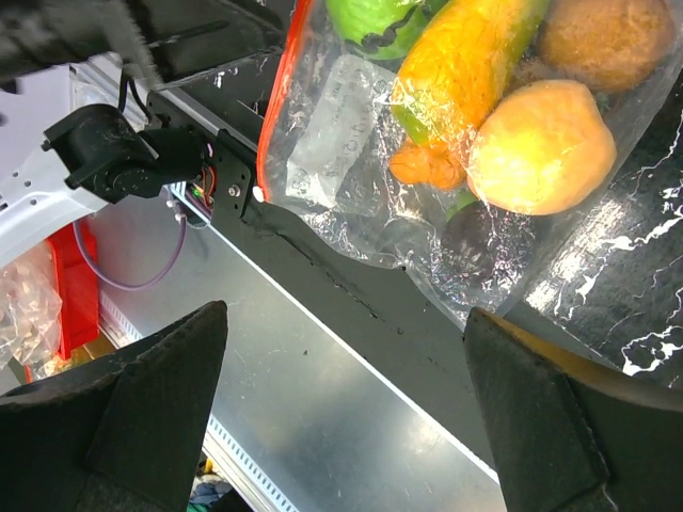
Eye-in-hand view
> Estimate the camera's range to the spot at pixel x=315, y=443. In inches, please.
21.7
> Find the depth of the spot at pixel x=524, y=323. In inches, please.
13.5
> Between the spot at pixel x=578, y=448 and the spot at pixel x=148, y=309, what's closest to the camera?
spot at pixel x=578, y=448
